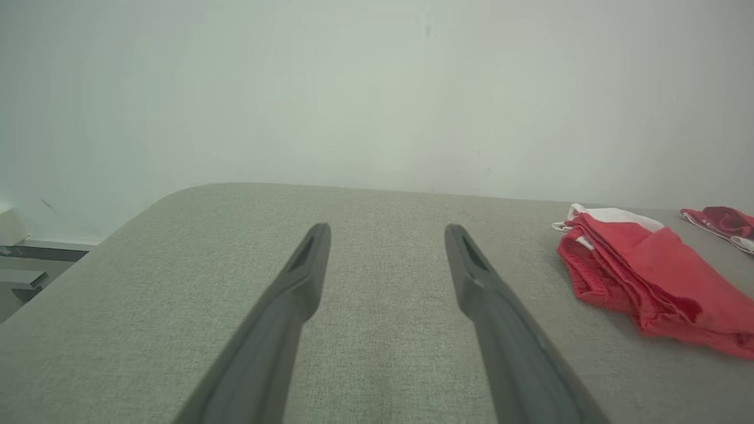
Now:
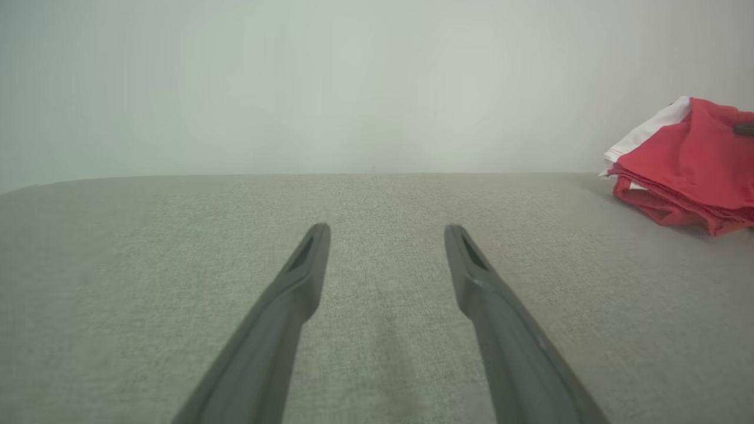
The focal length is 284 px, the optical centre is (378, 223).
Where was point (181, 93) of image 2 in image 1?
[299, 128]
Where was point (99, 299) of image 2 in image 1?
[282, 246]
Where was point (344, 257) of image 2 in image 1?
[417, 240]
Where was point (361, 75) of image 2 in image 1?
[428, 120]
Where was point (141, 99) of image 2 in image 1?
[271, 131]
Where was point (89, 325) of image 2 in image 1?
[282, 256]
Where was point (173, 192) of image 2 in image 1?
[303, 194]
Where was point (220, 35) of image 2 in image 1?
[331, 90]
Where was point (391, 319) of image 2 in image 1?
[445, 273]
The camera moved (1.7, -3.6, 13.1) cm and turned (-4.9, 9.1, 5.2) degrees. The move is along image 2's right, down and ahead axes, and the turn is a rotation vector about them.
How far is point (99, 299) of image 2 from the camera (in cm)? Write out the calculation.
In image 1: (282, 246)
Lens distortion: too large to triangulate
Depth by eye ~ 16.3 cm
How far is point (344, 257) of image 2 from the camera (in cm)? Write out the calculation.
In image 1: (417, 240)
Lens distortion: small
Without the rotation = (417, 240) rotated by (4.9, -9.1, -5.2) degrees = (372, 214)
Disparity in y = 214 - 257 = -43 px
Pixels from centre = 214 - 223 = -9 px
Depth = (focal length * move down - pixels from centre * move ahead) / disparity = (284 * (-3.6) - (-9) * 13.1) / (-43) = (-1022.4 - (-117.9)) / (-43) = -904.5 / (-43) = 21.0 cm
